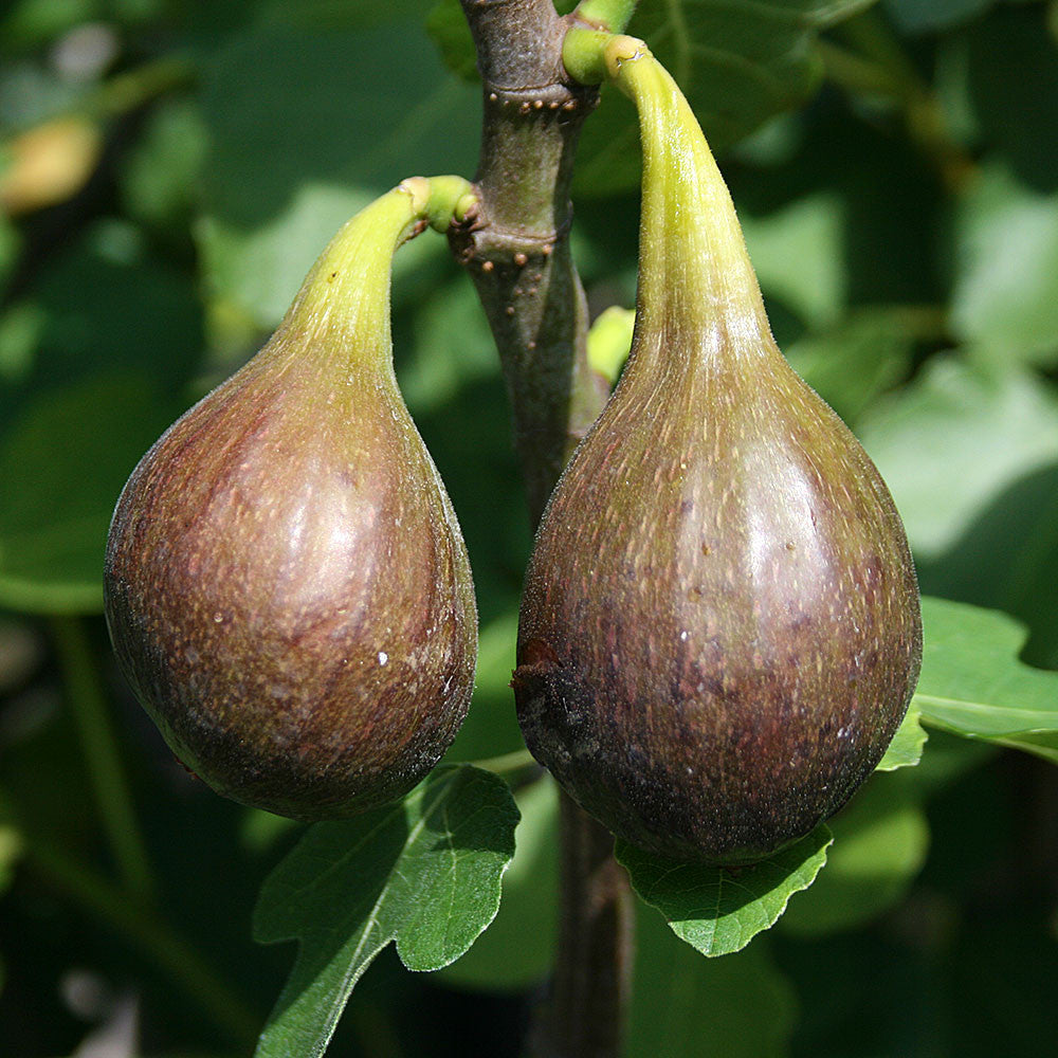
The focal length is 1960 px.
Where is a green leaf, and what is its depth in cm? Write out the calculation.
Pixel: (724, 892)
Endpoints: (645, 900), (813, 879)
Apparent size = √((813 - 645)² + (900 - 879)²) = 169 px
Real size ≈ 2.1 cm
Depth = focal length × real size / apparent size = 1960 × 2.1 / 169 = 24.4 cm
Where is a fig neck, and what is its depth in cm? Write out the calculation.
Pixel: (683, 231)
Endpoints: (639, 43), (712, 354)
Apparent size = √((712 - 639)² + (354 - 43)²) = 319 px
Real size ≈ 3.7 cm
Depth = focal length × real size / apparent size = 1960 × 3.7 / 319 = 22.7 cm
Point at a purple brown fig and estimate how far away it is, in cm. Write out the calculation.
Pixel: (710, 559)
Endpoints: (627, 38), (729, 863)
Apparent size = √((729 - 627)² + (863 - 38)²) = 831 px
Real size ≈ 9.3 cm
Depth = focal length × real size / apparent size = 1960 × 9.3 / 831 = 21.9 cm
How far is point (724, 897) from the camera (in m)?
0.238
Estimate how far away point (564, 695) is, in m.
0.223
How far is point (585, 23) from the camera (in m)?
0.236
